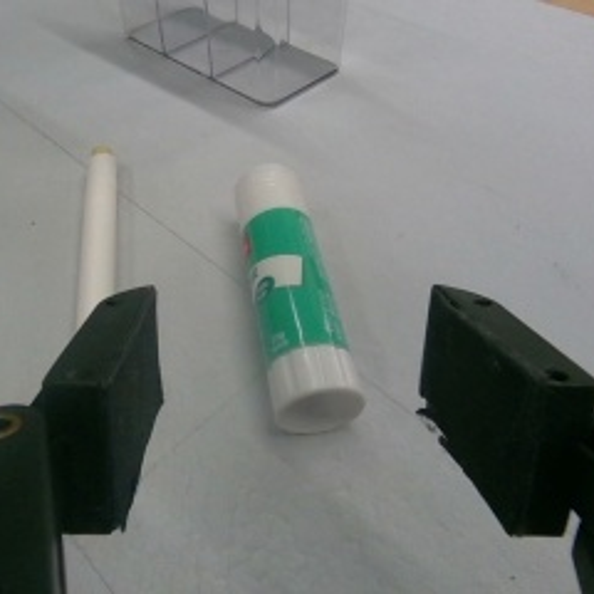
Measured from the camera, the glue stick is 15.6cm away.
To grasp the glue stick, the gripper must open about 2.3cm.
